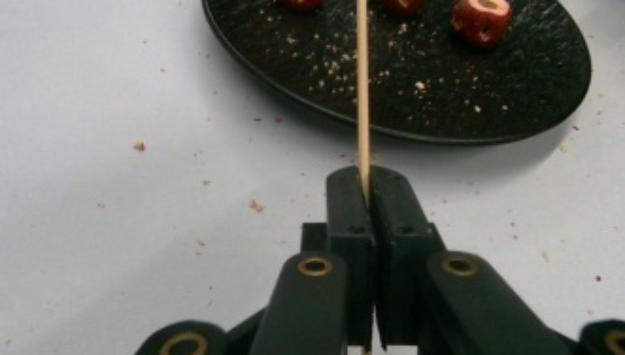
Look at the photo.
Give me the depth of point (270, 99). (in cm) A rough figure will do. about 19 centimetres
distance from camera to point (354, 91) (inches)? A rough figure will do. about 7 inches
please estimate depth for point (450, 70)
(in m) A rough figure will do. about 0.21 metres
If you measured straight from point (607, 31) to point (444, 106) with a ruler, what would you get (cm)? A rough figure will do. about 18 centimetres
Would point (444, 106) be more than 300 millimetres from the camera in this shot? no
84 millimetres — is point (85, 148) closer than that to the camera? no
